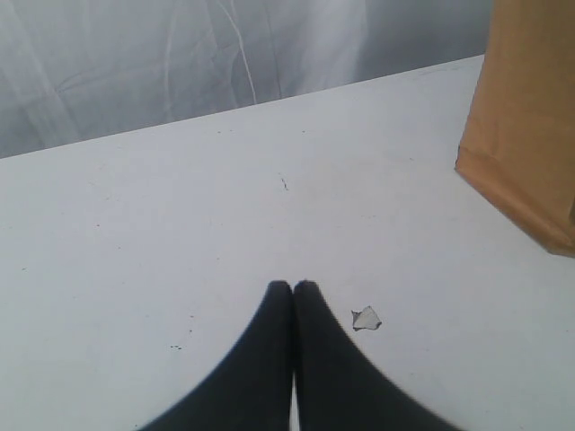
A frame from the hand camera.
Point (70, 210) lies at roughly 0.520 meters from the camera.
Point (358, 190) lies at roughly 0.466 meters from the camera.
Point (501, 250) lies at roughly 0.365 meters from the camera.
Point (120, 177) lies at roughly 0.572 meters from the camera.
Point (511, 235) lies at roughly 0.378 meters from the camera.
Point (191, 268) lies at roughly 0.403 meters from the camera.
